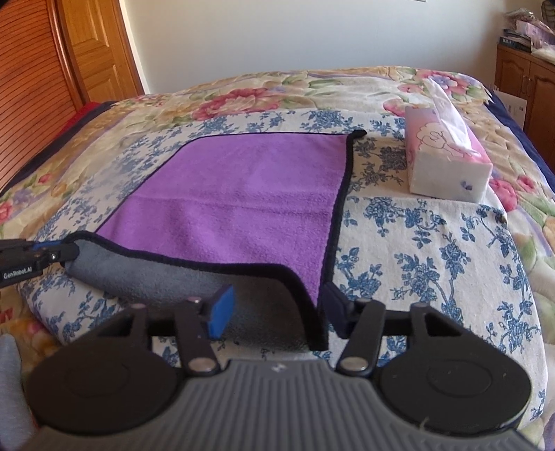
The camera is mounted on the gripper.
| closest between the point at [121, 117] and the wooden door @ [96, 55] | point at [121, 117] |
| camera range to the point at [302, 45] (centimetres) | 123.5 |
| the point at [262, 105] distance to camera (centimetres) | 57.3 |
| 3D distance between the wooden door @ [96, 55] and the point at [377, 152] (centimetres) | 181.3 |
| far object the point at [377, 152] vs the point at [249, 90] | point at [249, 90] |
